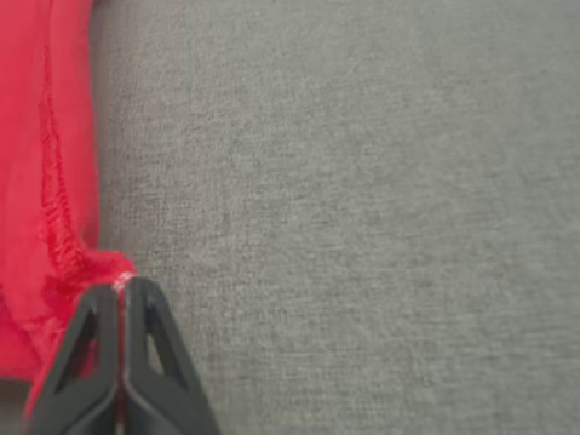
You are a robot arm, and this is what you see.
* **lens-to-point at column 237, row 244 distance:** 153 mm
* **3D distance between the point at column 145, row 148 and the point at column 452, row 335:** 100 mm
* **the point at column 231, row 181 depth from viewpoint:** 169 mm
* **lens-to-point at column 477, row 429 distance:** 122 mm
